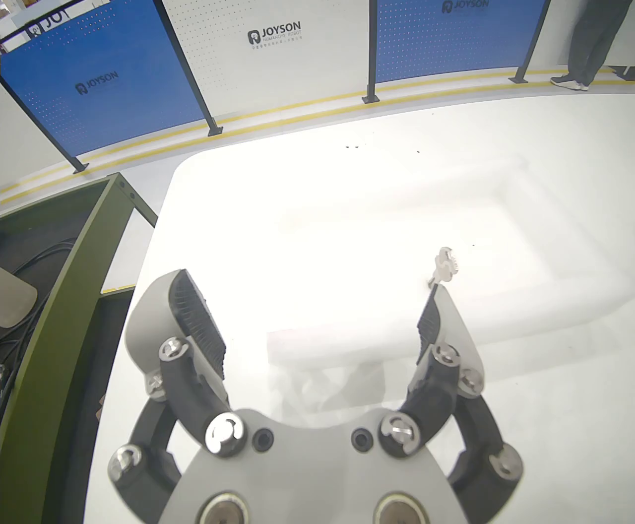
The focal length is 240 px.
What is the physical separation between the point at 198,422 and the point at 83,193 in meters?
0.543

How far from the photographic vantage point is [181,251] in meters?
0.264

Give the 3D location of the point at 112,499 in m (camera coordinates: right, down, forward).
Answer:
(-0.141, 0.158, 0.145)

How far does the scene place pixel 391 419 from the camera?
60mm

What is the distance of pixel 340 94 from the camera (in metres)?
2.056

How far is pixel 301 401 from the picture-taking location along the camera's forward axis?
0.170 m

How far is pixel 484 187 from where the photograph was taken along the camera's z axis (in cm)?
25.4

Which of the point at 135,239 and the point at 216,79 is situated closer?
the point at 135,239

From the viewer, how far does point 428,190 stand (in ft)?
0.837

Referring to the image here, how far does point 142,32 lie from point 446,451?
2601 millimetres

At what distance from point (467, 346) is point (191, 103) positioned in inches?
103.53

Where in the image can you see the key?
[444, 264]

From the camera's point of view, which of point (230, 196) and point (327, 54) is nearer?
point (230, 196)

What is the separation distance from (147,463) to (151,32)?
2.521 metres

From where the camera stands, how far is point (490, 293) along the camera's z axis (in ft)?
0.633

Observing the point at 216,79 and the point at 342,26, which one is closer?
the point at 342,26

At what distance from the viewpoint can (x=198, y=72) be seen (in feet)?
5.873

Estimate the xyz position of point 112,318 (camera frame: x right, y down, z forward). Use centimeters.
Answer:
(-27.3, 6.1, 30.8)
